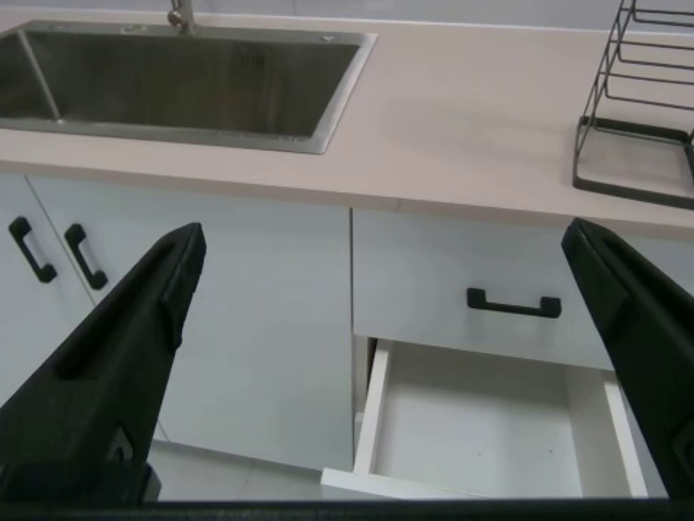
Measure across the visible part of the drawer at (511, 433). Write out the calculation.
Real size ~ 32.7 cm
Endpoints: (364, 416), (635, 448)
Apparent size = sqrt((635 - 364)**2 + (448 - 416)**2) = 273 px
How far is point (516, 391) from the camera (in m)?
0.77
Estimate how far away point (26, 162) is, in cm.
51.5
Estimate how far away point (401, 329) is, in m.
0.61
